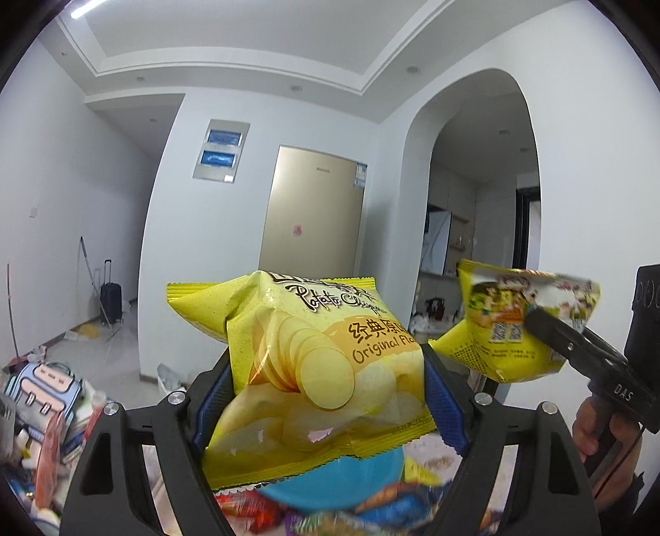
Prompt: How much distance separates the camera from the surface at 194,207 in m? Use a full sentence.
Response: By my estimate, the surface at 194,207 is 1.62 m from the camera.

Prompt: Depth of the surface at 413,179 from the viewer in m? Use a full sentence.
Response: The scene depth at the surface at 413,179 is 1.59 m.

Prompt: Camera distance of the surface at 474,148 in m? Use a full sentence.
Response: The distance between the lens and the surface at 474,148 is 1.71 m.

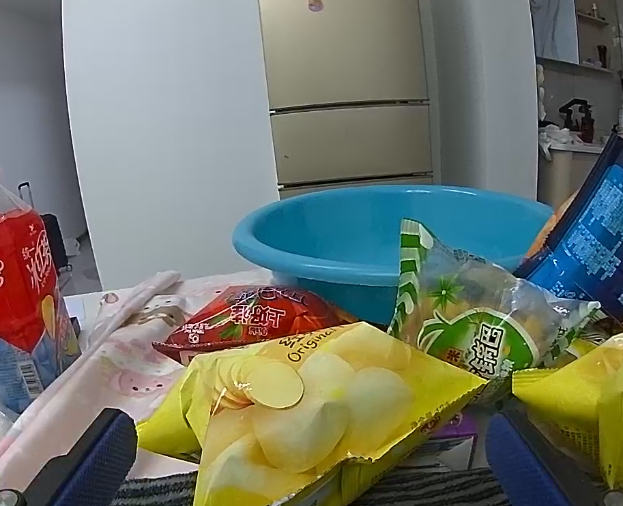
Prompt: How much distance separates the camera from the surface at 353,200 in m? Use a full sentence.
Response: By my estimate, the surface at 353,200 is 0.57 m from the camera.

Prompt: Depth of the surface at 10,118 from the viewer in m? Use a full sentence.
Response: The scene depth at the surface at 10,118 is 2.64 m.

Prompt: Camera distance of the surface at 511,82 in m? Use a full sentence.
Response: The distance between the lens and the surface at 511,82 is 1.39 m.

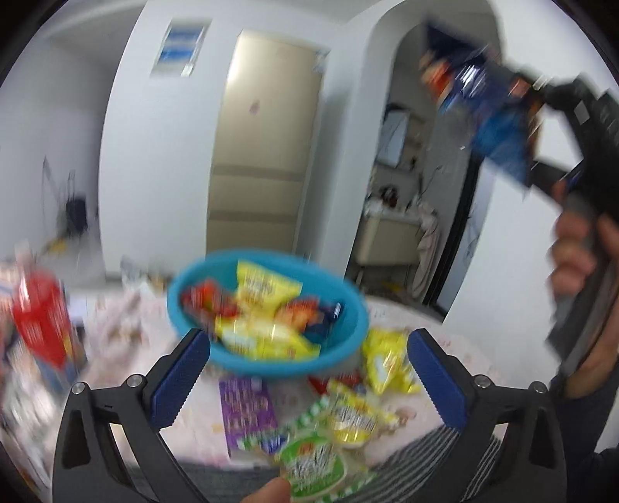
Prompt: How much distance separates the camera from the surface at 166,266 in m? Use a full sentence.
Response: By my estimate, the surface at 166,266 is 1.71 m from the camera.

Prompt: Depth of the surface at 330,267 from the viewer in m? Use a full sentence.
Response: The scene depth at the surface at 330,267 is 1.76 m.

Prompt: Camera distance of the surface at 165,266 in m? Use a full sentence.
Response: The distance between the lens and the surface at 165,266 is 1.70 m.

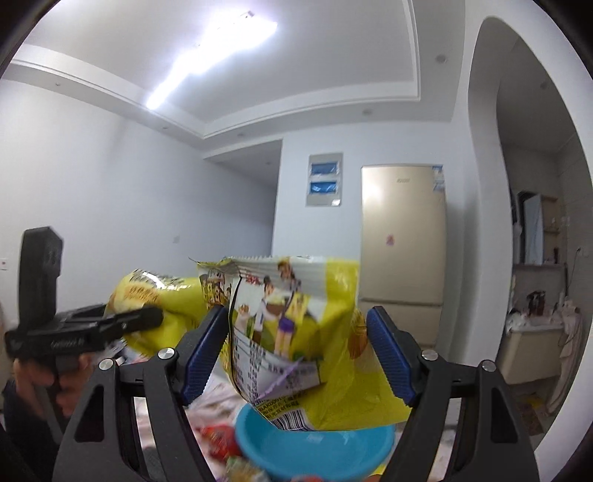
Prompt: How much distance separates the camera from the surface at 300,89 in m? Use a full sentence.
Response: By my estimate, the surface at 300,89 is 1.76 m from the camera.

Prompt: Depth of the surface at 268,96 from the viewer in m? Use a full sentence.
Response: The scene depth at the surface at 268,96 is 1.89 m.

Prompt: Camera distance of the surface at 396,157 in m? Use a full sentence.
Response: The distance between the lens and the surface at 396,157 is 1.74 m.

